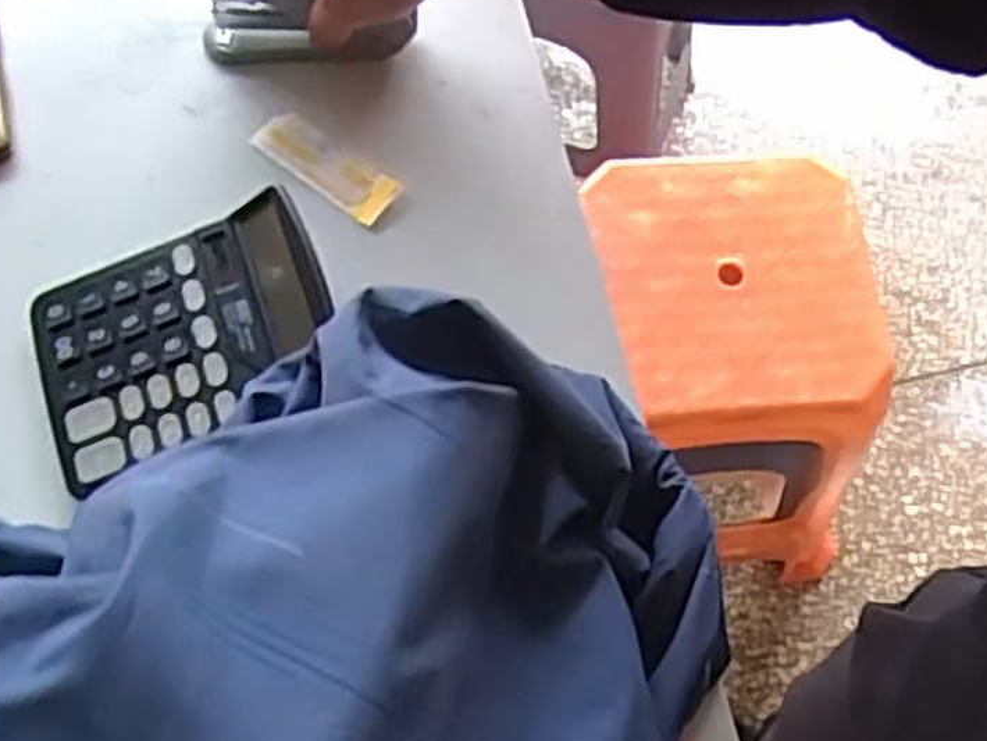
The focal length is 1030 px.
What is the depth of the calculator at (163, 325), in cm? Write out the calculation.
Opposite edges: (45, 405), (324, 275)
True span ≈ 15.0 cm
Span in the image = √((324 - 45)² + (405 - 275)²) = 308 px
Depth = focal length · true span / span in the image = 1030 · 15.0 / 308 = 50.2 cm
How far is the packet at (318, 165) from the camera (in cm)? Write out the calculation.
Opposite edges: (262, 125), (391, 212)
True span ≈ 8.6 cm
Span in the image = √((391 - 262)² + (212 - 125)²) = 156 px
Depth = focal length · true span / span in the image = 1030 · 8.6 / 156 = 56.8 cm
